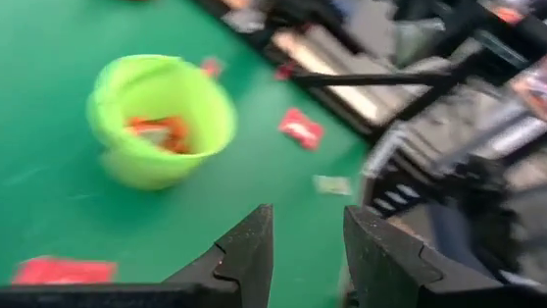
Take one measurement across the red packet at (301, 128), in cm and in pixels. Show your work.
Real size ~ 9.0 cm
Opposite edges: (284, 117), (319, 141)
Size in pixels = sqrt((319 - 284)**2 + (141 - 117)**2) = 42 px
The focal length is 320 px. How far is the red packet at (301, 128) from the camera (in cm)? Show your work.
Depth = focal length * real size / size in pixels = 320 * 9.0 / 42 = 68.6 cm
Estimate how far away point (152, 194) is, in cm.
41.7
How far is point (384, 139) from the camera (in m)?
0.757
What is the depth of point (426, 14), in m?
0.272
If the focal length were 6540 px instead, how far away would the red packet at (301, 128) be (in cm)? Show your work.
Depth = focal length * real size / size in pixels = 6540 * 9.0 / 42 = 1401.4 cm
